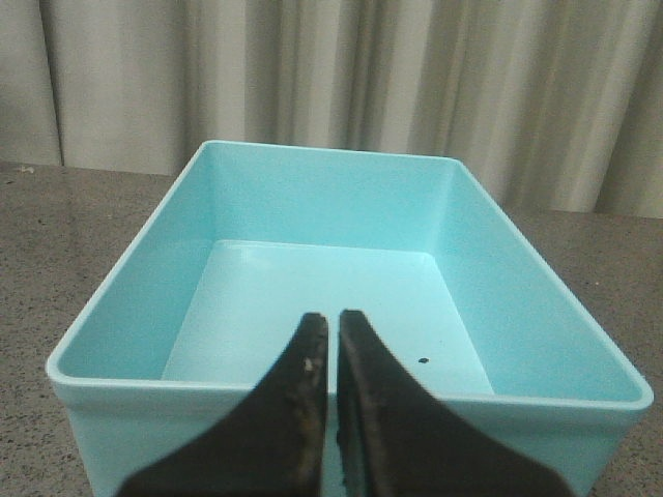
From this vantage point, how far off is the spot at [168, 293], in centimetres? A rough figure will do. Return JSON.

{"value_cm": 34}

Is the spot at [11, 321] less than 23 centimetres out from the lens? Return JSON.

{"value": false}

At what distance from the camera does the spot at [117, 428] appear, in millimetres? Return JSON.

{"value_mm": 203}

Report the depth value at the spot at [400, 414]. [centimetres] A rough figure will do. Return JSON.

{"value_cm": 7}

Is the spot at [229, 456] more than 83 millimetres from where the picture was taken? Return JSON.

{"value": false}

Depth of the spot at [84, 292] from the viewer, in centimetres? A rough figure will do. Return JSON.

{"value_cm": 43}

